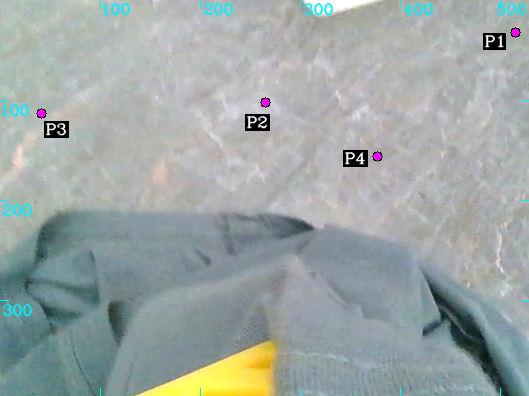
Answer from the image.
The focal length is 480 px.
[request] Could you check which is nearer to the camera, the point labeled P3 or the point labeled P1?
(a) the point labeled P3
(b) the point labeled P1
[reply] (a) the point labeled P3
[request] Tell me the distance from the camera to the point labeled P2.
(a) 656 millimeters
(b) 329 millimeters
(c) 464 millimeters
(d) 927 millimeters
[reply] (c) 464 millimeters
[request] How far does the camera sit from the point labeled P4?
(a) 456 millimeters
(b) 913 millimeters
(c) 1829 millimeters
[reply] (a) 456 millimeters
